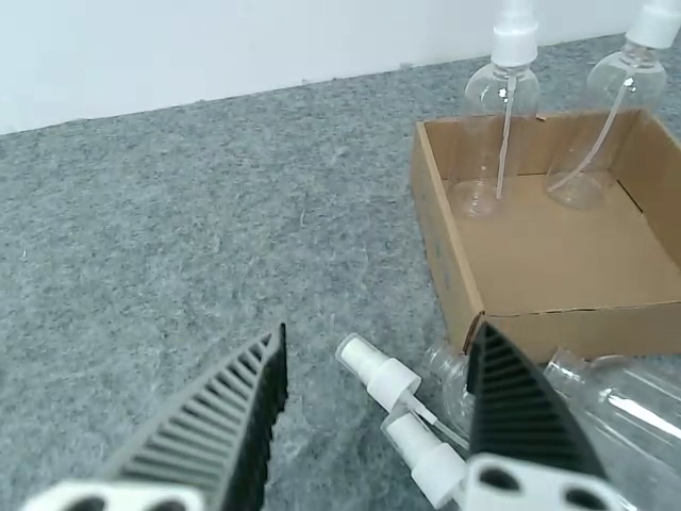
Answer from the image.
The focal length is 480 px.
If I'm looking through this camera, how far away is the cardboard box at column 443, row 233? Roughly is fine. About 26 cm
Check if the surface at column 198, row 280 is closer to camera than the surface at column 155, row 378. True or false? False
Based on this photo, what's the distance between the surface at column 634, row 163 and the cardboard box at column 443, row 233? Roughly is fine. About 16 cm
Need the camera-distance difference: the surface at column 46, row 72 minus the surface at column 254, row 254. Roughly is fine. About 8 cm
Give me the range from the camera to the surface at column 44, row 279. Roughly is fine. About 30 cm
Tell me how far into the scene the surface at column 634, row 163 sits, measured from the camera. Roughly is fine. About 32 cm
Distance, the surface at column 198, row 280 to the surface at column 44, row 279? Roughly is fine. About 10 cm
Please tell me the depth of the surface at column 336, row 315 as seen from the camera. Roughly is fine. About 27 cm
